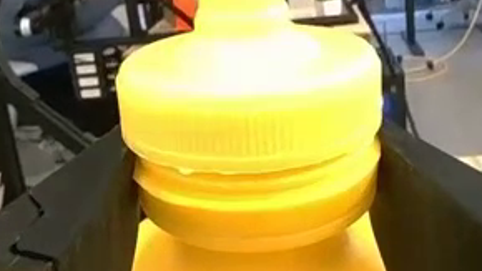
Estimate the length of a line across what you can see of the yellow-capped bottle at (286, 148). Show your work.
Actual size: about 4.0 cm
Edges: (132, 148), (378, 148)
Size in the image = 378 - 132 = 246 px
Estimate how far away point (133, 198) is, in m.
0.094
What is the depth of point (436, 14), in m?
4.296
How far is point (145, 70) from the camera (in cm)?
8.3
